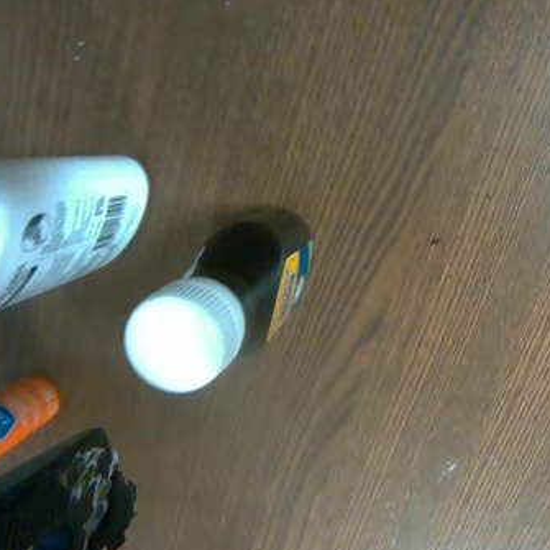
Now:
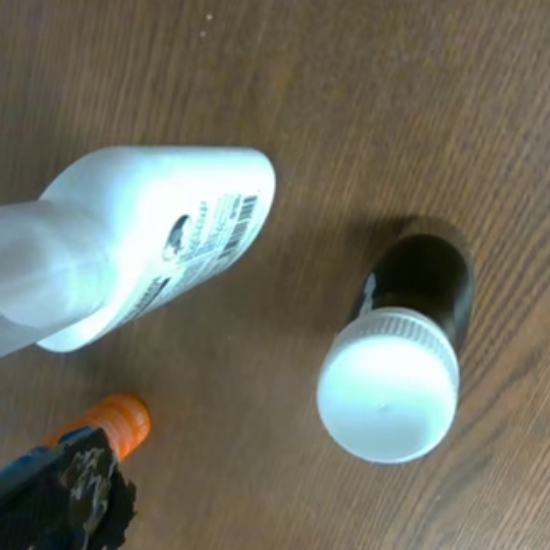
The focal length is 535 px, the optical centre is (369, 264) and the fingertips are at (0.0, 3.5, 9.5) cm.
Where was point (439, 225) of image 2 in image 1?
[287, 214]
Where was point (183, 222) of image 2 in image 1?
[39, 220]
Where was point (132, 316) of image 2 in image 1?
[6, 298]
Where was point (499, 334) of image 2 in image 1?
[347, 303]
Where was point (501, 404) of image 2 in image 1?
[354, 363]
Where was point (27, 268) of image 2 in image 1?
out of view
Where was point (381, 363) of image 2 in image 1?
[160, 321]
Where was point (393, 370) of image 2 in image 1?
[167, 327]
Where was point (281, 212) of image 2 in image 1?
[157, 208]
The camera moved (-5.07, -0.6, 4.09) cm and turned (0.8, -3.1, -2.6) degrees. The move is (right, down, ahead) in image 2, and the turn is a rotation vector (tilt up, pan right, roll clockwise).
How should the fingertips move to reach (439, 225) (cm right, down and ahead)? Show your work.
In image 1: (287, 214)
Lens distortion: small
Corrected for the turn = (287, 214) rotated by (-0.8, 3.1, 2.6) degrees = (319, 219)
Parallax in x = 319 - 439 = -120 px
Pixels from centre = 319 - 369 = -50 px
Depth = (focal length · move right - pixels from centre · move ahead) / parallax = (535 · (-5.07) - (-50) · 4.09) / (-120) = (-2712.45 - (-204.5)) / (-120) = -2507.95 / (-120) = 20.9 cm
Right of the camera = (x - centre x) · depth / focal length = (439 - 369) · 20.9 / 535 = 2.7 cm
Down from the camera = (y - centre y) · depth / focal length = (225 - 264) · 20.9 / 535 = -1.5 cm
Offset = (right, down, depth) - fingertips = (2.7, -1.5, 20.9) - (0.0, 3.5, 9.5) = (2.7, -5.0, 11.4) cm
Between the fingers? no
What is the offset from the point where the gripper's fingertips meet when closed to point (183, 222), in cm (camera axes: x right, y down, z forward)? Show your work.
In image 1: (39, 220)
Lens distortion: small
Corrected for the turn = (39, 220) rotated by (-0.8, 3.1, 2.6) degrees = (80, 215)
Parallax in x = 80 - 183 = -103 px
Pixels from centre = 80 - 369 = -289 px
Depth = (focal length · move right - pixels from centre · move ahead) / parallax = (535 · (-5.07) - (-289) · 4.09) / (-103) = (-2712.45 - (-1182.01)) / (-103) = -1530.44 / (-103) = 14.9 cm
Right of the camera = (x - centre x) · depth / focal length = (183 - 369) · 14.9 / 535 = -5.2 cm
Down from the camera = (y - centre y) · depth / focal length = (222 - 264) · 14.9 / 535 = -1.2 cm
Offset = (right, down, depth) - fingertips = (-5.2, -1.2, 14.9) - (0.0, 3.5, 9.5) = (-5.2, -4.7, 5.4) cm
Between the fingers? no
